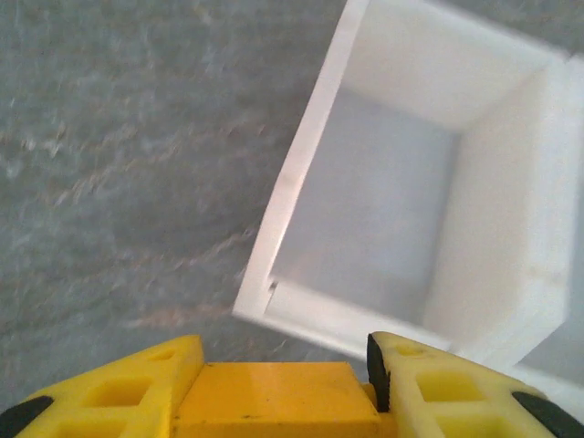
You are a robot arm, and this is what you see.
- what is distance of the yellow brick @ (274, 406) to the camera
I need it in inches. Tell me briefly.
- The depth of the yellow brick @ (274, 406) is 2.7 inches.
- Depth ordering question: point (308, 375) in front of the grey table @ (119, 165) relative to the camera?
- Yep
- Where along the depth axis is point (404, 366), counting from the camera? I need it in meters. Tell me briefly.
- Point (404, 366) appears at a camera distance of 0.072 meters.
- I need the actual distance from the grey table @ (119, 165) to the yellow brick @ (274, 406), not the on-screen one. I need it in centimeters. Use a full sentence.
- The segment joining the grey table @ (119, 165) and the yellow brick @ (274, 406) has a length of 19.3 centimeters.
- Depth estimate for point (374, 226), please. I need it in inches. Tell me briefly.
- The distance between the lens and point (374, 226) is 9.0 inches.
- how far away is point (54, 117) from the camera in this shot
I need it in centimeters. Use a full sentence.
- From where the picture was taken, point (54, 117) is about 22.0 centimeters away.
